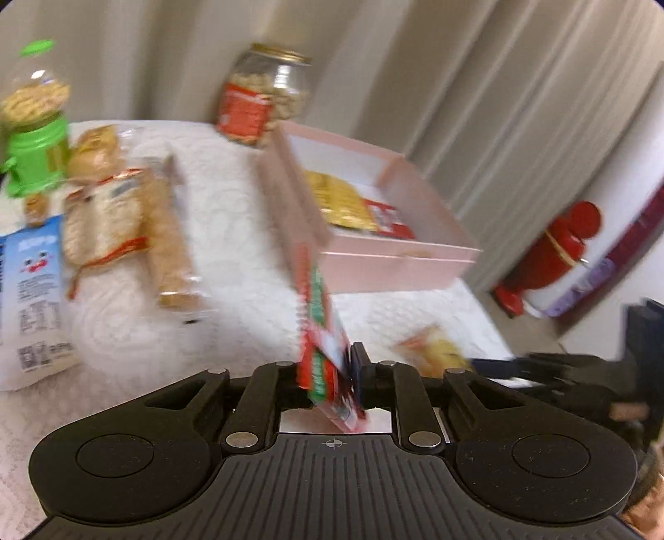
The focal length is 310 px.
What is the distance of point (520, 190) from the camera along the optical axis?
2.541ft

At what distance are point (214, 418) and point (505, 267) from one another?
1.442m

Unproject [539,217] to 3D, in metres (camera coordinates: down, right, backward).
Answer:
(-0.237, 0.814, -1.033)

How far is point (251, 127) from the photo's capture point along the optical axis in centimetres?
37.0

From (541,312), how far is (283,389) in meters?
1.893

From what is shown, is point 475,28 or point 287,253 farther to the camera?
point 475,28

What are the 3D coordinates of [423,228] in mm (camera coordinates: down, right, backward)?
(-64, 117, -398)

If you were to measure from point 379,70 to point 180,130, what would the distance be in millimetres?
339

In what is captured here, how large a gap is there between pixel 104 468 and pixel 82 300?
0.183m

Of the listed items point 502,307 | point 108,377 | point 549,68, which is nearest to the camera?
point 108,377

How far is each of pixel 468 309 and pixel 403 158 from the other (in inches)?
9.09

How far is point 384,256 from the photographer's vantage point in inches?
10.36

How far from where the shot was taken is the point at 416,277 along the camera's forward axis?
0.314 m

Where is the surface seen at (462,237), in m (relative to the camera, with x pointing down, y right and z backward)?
(-0.046, 0.150, -0.346)

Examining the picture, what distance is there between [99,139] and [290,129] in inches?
8.47

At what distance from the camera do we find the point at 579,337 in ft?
4.679

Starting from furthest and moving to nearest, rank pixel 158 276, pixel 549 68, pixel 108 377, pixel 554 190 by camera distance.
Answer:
pixel 554 190 → pixel 549 68 → pixel 158 276 → pixel 108 377

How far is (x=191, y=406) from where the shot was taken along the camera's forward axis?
6.9 centimetres

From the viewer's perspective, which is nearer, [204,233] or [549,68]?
[204,233]

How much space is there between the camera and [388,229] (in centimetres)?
38.5

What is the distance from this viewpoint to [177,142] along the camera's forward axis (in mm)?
332

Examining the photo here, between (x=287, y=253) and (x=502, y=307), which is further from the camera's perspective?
(x=502, y=307)

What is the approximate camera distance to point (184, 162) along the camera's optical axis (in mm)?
312
